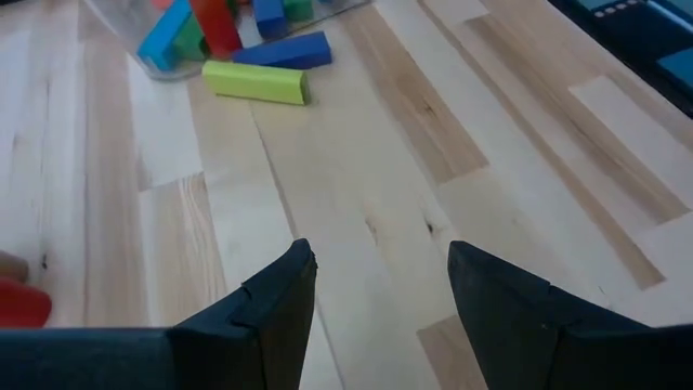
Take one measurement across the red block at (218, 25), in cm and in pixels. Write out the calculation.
True size ≈ 2.5 cm
Endpoints: (203, 32), (233, 19)
Apparent size = √((233 − 203)² + (32 − 19)²) = 33 px
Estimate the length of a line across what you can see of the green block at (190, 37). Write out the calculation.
True size ≈ 2.3 cm
Endpoints: (175, 39), (202, 37)
Apparent size = √((202 − 175)² + (39 − 37)²) = 27 px
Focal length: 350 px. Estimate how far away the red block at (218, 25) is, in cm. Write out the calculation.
Depth = focal length × true size / apparent size = 350 × 2.5 / 33 = 26.5 cm
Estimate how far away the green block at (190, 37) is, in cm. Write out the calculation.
Depth = focal length × true size / apparent size = 350 × 2.3 / 27 = 29.8 cm
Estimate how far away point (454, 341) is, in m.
0.175
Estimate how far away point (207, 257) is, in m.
0.206
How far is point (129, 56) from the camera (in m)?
0.304
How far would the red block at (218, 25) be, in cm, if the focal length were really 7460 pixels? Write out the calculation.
Depth = focal length × true size / apparent size = 7460 × 2.5 / 33 = 565.2 cm
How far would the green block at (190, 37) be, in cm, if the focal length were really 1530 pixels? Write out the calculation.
Depth = focal length × true size / apparent size = 1530 × 2.3 / 27 = 130.3 cm
